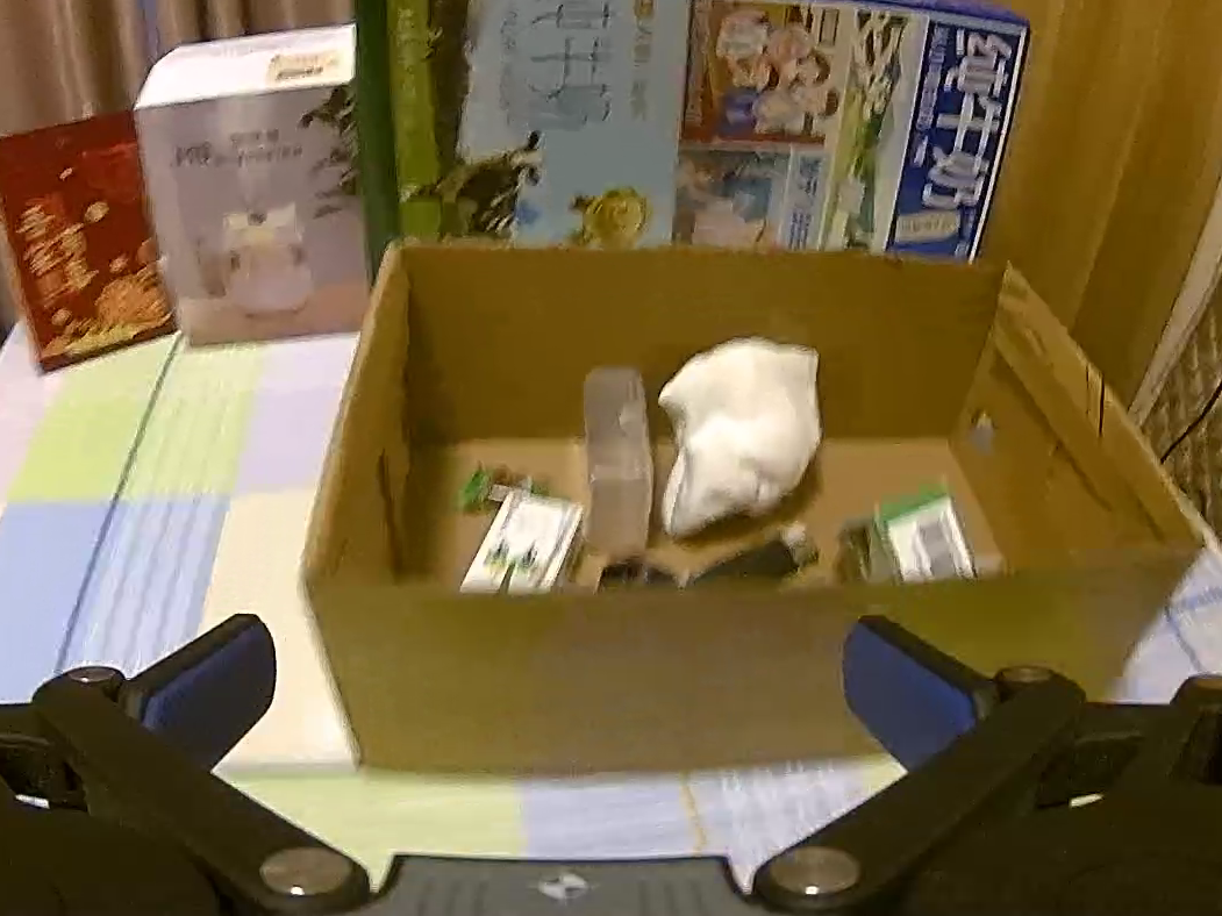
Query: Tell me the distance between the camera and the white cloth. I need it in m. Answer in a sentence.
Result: The camera is 0.433 m from the white cloth.
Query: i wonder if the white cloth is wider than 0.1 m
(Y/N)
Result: N
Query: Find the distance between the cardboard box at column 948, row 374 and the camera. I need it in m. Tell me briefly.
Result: 0.478 m.
